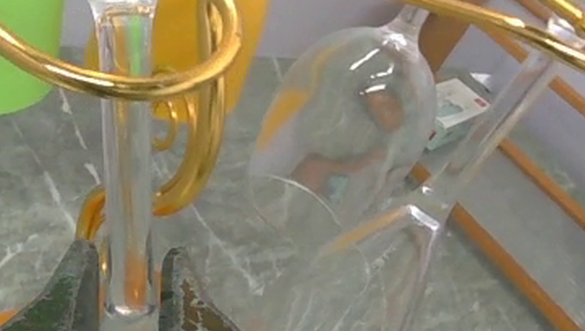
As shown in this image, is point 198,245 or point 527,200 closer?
point 198,245

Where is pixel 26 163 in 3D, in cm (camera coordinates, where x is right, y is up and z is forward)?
(-20.8, 0.2, 52.2)

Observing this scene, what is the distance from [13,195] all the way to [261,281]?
0.656 feet

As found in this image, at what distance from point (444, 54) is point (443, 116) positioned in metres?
0.132

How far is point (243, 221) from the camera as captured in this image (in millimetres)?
586

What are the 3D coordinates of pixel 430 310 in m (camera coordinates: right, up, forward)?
(0.111, -0.121, 0.609)

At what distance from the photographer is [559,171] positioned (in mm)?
870

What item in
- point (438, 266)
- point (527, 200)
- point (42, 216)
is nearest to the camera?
point (42, 216)

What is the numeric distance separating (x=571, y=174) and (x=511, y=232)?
0.605ft

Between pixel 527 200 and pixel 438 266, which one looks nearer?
pixel 438 266

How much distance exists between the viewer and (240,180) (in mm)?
622

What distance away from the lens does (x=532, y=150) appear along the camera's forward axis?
0.877 m

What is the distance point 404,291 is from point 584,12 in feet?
0.357

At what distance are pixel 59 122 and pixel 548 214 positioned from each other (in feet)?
1.700

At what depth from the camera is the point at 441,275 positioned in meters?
0.649

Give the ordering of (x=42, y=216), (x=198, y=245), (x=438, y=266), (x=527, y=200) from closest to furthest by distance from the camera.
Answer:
(x=42, y=216) → (x=198, y=245) → (x=438, y=266) → (x=527, y=200)

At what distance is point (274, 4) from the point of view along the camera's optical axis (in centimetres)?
75.6

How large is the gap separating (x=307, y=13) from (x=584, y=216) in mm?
366

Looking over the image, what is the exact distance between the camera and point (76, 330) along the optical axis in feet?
0.306

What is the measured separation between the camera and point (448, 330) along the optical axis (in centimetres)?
60.0

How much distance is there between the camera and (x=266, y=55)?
80.3 cm

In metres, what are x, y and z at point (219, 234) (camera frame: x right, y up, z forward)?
(-0.060, -0.056, 0.562)
